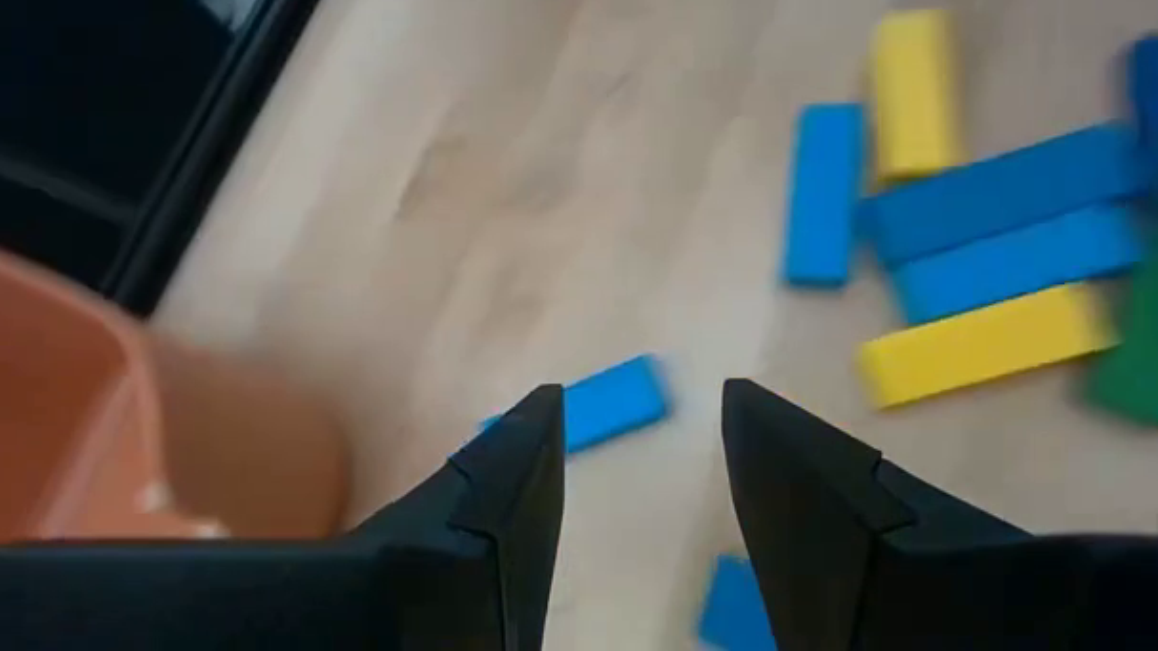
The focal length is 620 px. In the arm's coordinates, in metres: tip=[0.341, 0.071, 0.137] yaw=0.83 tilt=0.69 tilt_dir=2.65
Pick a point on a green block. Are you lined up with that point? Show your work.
Green block: pixel (1137, 377)
Where the gripper would land if it went straight down: (682, 472)
Error right in the picture ≈ 0.152 m
Error up in the picture ≈ 0.026 m
Picture right, in the arm's axes = (cos(yaw), sin(yaw)) = (cos(0.83), sin(0.83)) = (0.675, 0.738)
Picture up, in the arm's axes = (-sin(yaw), cos(yaw)) = (-0.738, 0.675)
Move = error right × picture right + error up × picture up = 0.152 × (0.675, 0.738) + 0.026 × (-0.738, 0.675) = (0.083, 0.130) m
Goal = tip + move = (0.341, 0.071) + (0.083, 0.130) = (0.424, 0.201) m
Length of the move = √(0.083² + 0.130²) = 0.154 m
Lined up (within 0.02 m)? 0.154 ≥ 0.02, so no
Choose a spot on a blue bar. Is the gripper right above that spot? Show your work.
Blue bar: pixel (828, 147)
Where the gripper would land if it went straight down: (682, 472)
Error right in the picture ≈ 0.066 m
Error up in the picture ≈ 0.124 m
Picture right, in the arm's axes = (cos(yaw), sin(yaw)) = (cos(0.83), sin(0.83)) = (0.675, 0.738)
Picture up, in the arm's axes = (-sin(yaw), cos(yaw)) = (-0.738, 0.675)
Move = error right × picture right + error up × picture up = 0.066 × (0.675, 0.738) + 0.124 × (-0.738, 0.675) = (-0.047, 0.132) m
Goal = tip + move = (0.341, 0.071) + (-0.047, 0.132) = (0.294, 0.203) m
Length of the move = √((-0.047)² + 0.132²) = 0.140 m
Lined up (within 0.02 m)? 0.140 ≥ 0.02, so no
